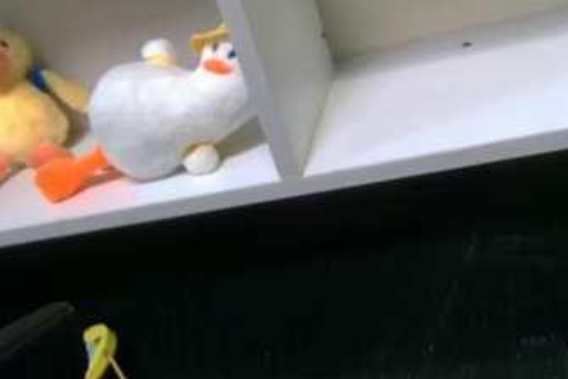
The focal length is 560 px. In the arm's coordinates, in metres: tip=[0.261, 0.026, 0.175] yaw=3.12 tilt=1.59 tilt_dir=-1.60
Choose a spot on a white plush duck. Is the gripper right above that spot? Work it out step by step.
White plush duck: at (166, 110)
Spot straight below the gripper: below the picture
Gap right in the picture ≈ -0.130 m
Gap up in the picture ≈ 0.236 m
Picture right, in the arm's axes = (cos(yaw), sin(yaw)) = (cos(3.12), sin(3.12)) = (-1.000, 0.022)
Picture up, in the arm's axes = (-sin(yaw), cos(yaw)) = (-0.022, -1.000)
Move = gap right * picture right + gap up * picture up = -0.130 * (-1.000, 0.022) + 0.236 * (-0.022, -1.000) = (0.125, -0.239) m
Target = tip + move = (0.261, 0.026) + (0.125, -0.239) = (0.386, -0.213) m
Length of the move = sqrt(0.125^2 + (-0.239)^2) = 0.270 m
Lined up (within 0.02 m)? 0.270 >= 0.02, so no
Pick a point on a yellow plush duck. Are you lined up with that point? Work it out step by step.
Yellow plush duck: at (14, 110)
Spot straight below the gripper: below the picture
Gap right in the picture ≈ -0.284 m
Gap up in the picture ≈ 0.317 m
Picture right, in the arm's axes = (cos(yaw), sin(yaw)) = (cos(3.12), sin(3.12)) = (-1.000, 0.022)
Picture up, in the arm's axes = (-sin(yaw), cos(yaw)) = (-0.022, -1.000)
Move = gap right * picture right + gap up * picture up = -0.284 * (-1.000, 0.022) + 0.317 * (-0.022, -1.000) = (0.277, -0.323) m
Target = tip + move = (0.261, 0.026) + (0.277, -0.323) = (0.538, -0.297) m
Length of the move = sqrt(0.277^2 + (-0.323)^2) = 0.426 m
Lined up (within 0.02 m)? 0.426 >= 0.02, so no
